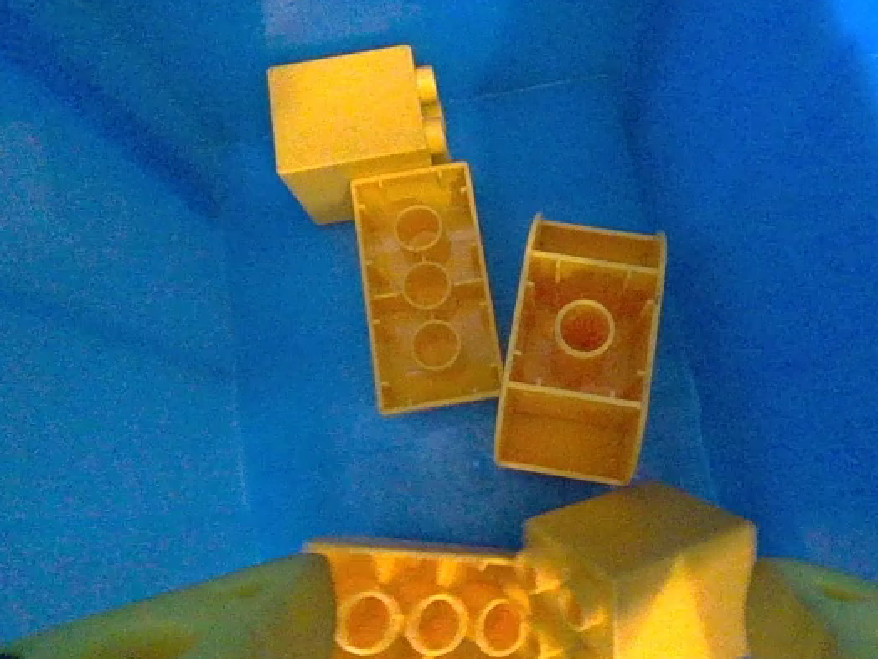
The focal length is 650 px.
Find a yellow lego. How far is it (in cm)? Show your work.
Position in the image: (359, 114)
Endpoints: (275, 149), (442, 121)
Apparent size = √((442 - 275)² + (149 - 121)²) = 169 px
True size ≈ 4.3 cm
Depth = focal length × true size / apparent size = 650 × 4.3 / 169 = 16.5 cm
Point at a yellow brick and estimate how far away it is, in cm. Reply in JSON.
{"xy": [635, 572], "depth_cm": 11.8}
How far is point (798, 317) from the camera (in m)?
0.114
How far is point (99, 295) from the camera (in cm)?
13.5
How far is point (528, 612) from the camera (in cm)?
14.4
